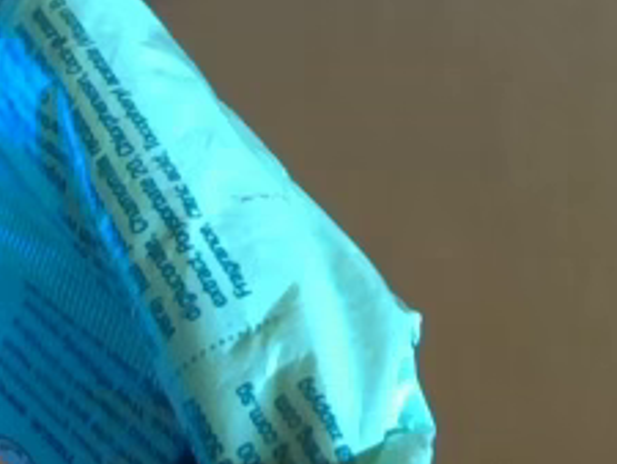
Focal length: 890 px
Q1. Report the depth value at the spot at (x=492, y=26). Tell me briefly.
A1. 23 cm.

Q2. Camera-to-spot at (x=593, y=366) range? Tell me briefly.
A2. I'd estimate 33 cm.

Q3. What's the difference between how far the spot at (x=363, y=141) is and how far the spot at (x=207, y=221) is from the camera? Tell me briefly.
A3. About 18 cm further away.

